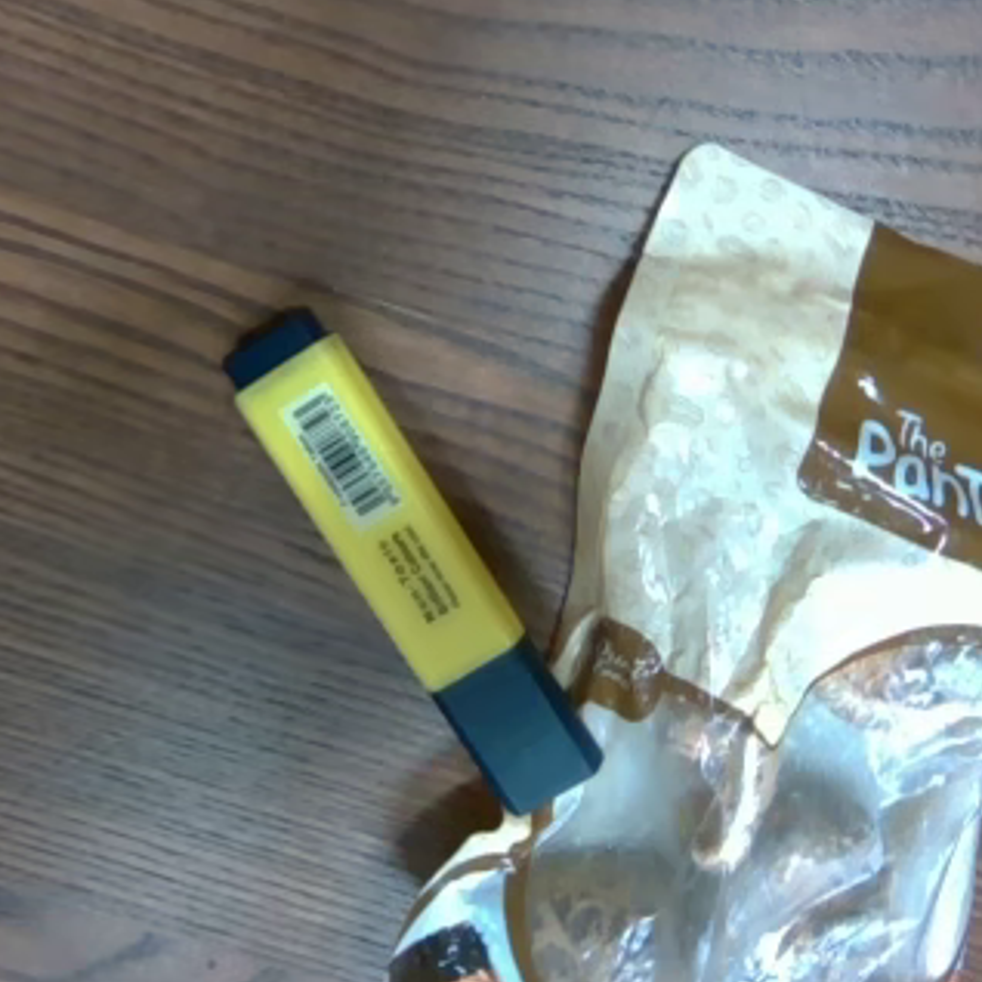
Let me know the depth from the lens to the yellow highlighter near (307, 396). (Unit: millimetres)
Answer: Looks like 203 millimetres.
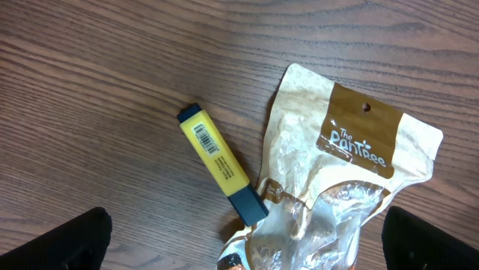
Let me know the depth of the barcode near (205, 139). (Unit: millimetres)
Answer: Looks like 204 millimetres.
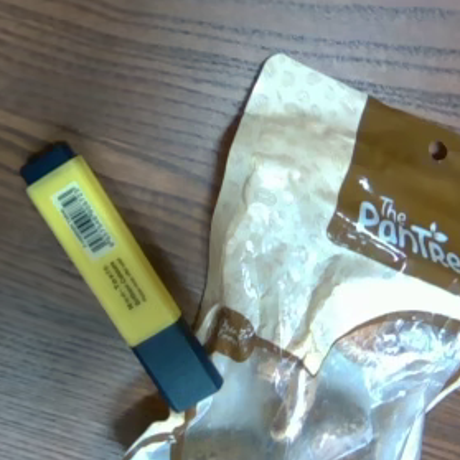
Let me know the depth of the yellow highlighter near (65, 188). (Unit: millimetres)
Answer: Looks like 203 millimetres.
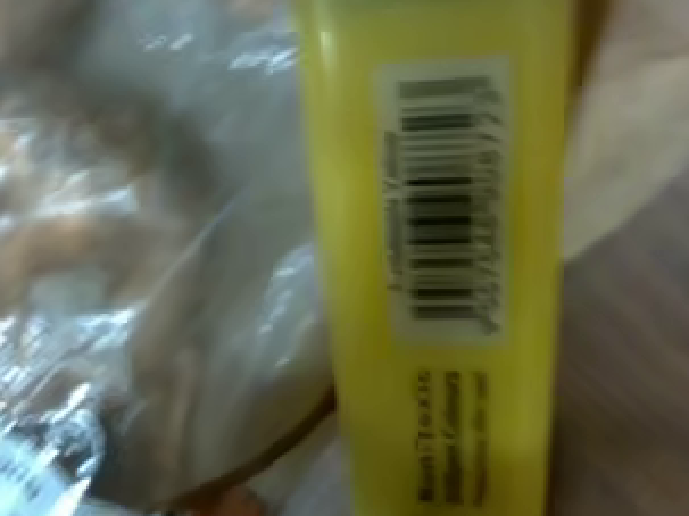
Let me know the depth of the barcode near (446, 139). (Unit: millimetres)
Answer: Looks like 78 millimetres.
